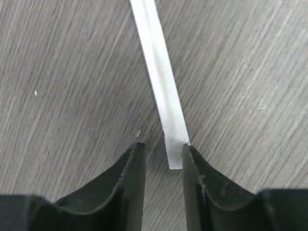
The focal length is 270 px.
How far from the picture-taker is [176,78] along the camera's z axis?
143 mm

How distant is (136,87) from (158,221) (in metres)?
0.08

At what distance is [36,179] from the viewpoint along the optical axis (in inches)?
6.87

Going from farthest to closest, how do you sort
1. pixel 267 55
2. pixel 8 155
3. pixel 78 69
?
pixel 8 155 > pixel 78 69 > pixel 267 55

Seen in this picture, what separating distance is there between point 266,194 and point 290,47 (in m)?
0.12

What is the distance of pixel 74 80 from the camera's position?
0.15 meters

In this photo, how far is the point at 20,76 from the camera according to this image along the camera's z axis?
160mm

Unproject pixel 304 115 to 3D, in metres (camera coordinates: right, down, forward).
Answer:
(0.077, 0.000, 0.135)

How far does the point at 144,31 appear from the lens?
0.460 ft

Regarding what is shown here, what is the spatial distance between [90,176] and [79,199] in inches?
3.75

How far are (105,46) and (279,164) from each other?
0.11 meters

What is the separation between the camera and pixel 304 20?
0.12 meters

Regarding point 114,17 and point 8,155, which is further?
point 8,155

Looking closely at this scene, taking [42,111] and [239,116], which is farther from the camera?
[42,111]

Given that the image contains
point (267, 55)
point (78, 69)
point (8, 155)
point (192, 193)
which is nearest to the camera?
point (192, 193)

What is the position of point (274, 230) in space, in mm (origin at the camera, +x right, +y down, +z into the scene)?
(15, 14, 32)

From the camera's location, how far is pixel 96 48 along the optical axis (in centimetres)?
14.8

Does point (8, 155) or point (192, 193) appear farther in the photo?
point (8, 155)

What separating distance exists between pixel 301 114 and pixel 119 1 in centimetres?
11.0

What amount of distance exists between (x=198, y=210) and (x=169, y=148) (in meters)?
0.08

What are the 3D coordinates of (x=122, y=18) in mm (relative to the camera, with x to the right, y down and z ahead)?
(-16, -50, 141)

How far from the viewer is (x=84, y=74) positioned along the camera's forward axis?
0.15m

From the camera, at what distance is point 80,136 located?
0.531ft
